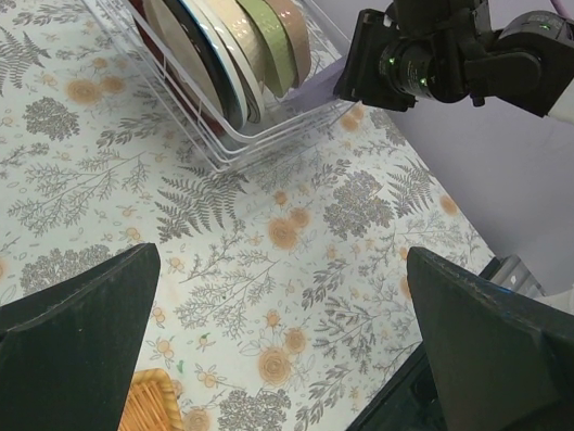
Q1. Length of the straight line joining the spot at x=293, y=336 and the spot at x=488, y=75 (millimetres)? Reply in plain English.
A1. Taking depth into account, the spot at x=293, y=336 and the spot at x=488, y=75 are 351 millimetres apart.

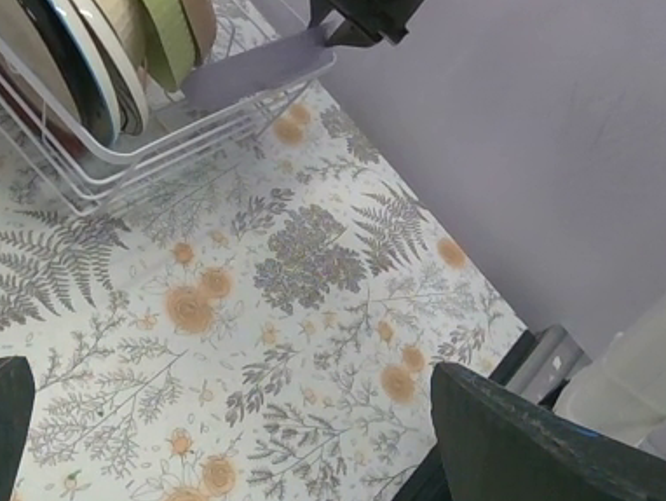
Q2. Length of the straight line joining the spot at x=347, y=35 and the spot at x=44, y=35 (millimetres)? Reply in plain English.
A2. Taking depth into account, the spot at x=347, y=35 and the spot at x=44, y=35 are 241 millimetres apart.

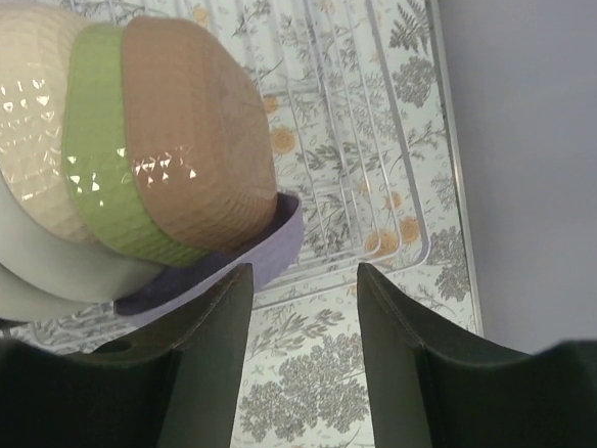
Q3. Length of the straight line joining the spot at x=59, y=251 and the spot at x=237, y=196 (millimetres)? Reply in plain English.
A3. Taking depth into account, the spot at x=59, y=251 and the spot at x=237, y=196 are 101 millimetres apart.

